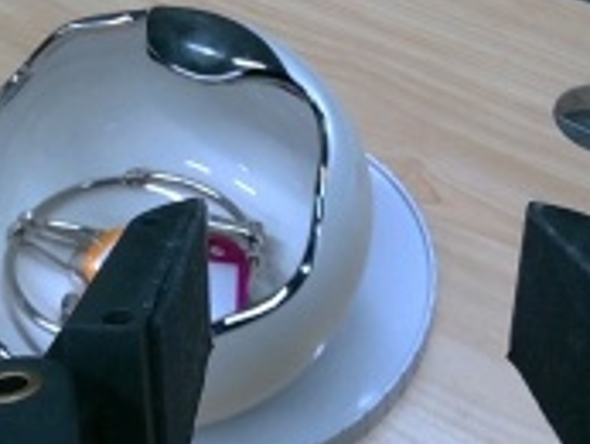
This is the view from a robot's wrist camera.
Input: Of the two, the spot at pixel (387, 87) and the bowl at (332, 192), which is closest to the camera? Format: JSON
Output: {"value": "bowl at (332, 192)"}
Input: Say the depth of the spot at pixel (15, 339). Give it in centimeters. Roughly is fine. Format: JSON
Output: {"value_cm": 22}
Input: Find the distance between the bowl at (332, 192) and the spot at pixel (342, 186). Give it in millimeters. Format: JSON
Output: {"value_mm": 6}
